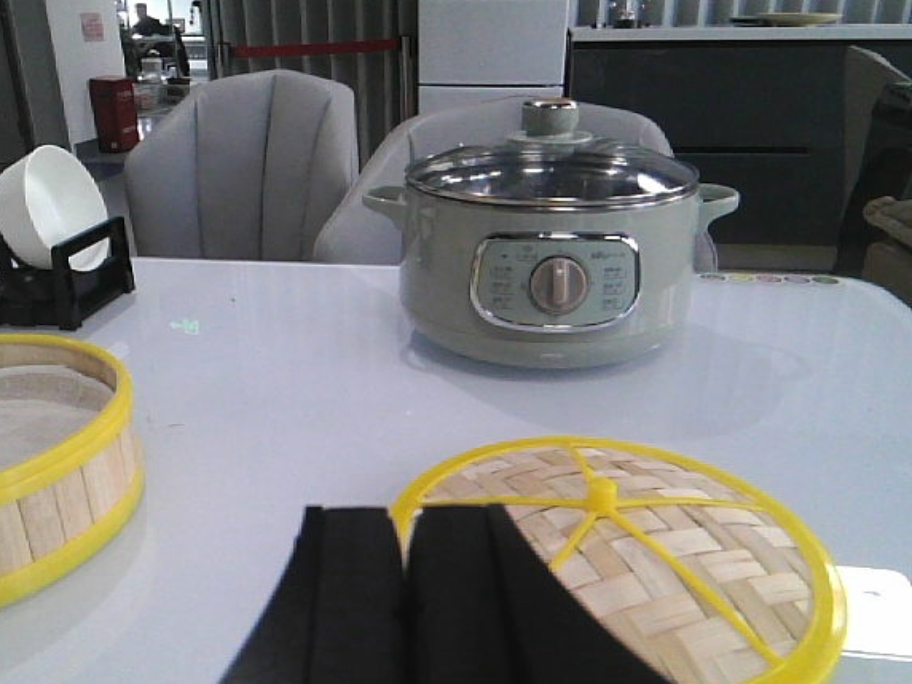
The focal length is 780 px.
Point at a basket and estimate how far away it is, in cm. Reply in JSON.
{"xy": [680, 555], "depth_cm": 35.5}
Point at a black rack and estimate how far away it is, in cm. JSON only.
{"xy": [24, 295], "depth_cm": 72.5}
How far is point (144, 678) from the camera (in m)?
0.338
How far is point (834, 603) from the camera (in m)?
0.345
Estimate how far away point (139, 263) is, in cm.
89.8
